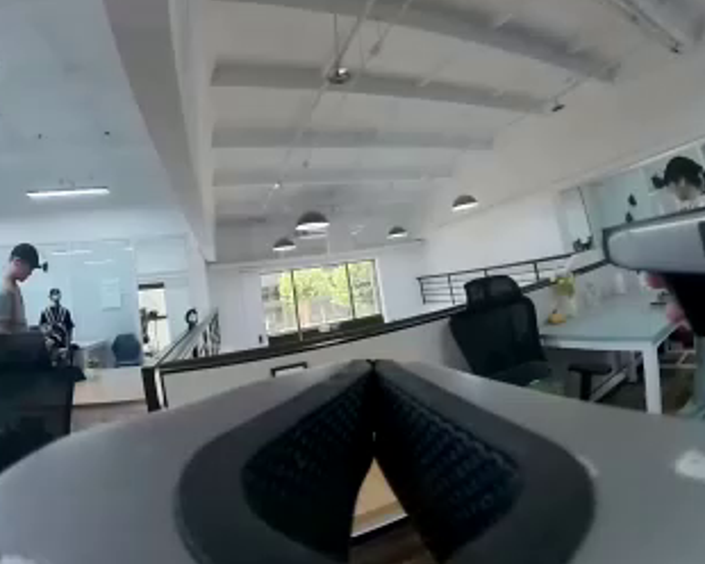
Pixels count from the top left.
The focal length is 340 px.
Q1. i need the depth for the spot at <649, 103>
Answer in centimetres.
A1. 379.6 cm

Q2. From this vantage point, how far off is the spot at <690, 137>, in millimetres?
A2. 3485 mm

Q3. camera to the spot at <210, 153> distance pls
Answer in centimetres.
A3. 505.4 cm

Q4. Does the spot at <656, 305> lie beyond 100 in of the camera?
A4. no

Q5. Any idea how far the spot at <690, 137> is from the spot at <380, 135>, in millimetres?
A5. 5142 mm

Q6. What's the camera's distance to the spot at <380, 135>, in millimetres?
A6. 5613 mm

